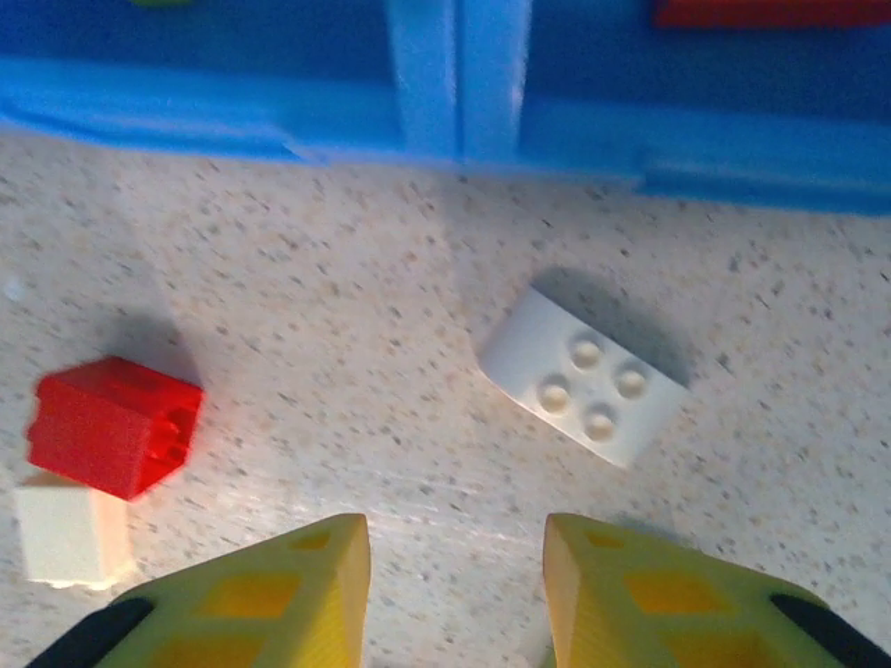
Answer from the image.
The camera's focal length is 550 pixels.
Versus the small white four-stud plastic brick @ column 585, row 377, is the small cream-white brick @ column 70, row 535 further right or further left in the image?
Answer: left
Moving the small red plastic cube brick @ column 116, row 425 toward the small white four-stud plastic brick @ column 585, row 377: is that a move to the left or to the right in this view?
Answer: right
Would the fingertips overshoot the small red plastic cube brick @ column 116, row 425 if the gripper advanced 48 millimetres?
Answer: no
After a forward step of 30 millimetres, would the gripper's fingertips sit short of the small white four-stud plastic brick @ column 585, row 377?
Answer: yes
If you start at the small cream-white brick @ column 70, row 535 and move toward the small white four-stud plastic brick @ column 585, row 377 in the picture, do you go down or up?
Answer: up
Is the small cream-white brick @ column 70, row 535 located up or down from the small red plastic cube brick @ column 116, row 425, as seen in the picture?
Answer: down
